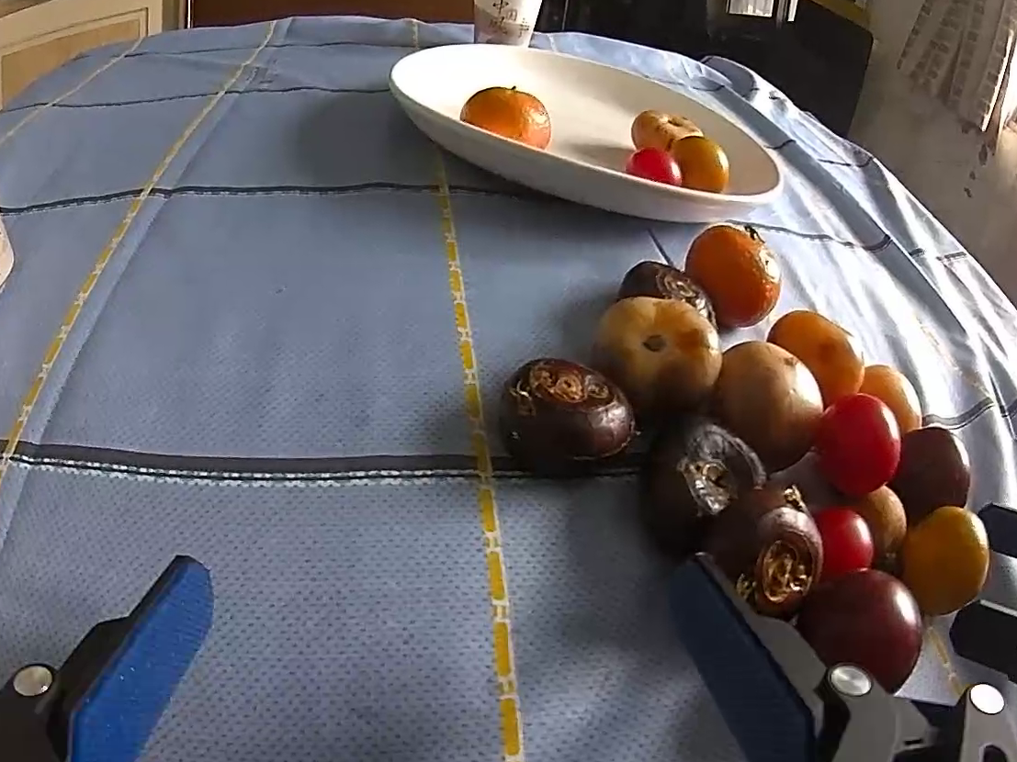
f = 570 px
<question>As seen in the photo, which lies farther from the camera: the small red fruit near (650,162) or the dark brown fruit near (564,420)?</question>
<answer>The small red fruit.</answer>
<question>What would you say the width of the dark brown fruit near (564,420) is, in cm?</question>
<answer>4.0 centimeters.</answer>
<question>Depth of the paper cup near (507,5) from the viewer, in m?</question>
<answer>0.430 meters.</answer>
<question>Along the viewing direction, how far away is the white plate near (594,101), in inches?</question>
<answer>15.3 inches.</answer>
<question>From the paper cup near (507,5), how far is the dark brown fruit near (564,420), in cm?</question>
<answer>46.7 centimeters.</answer>
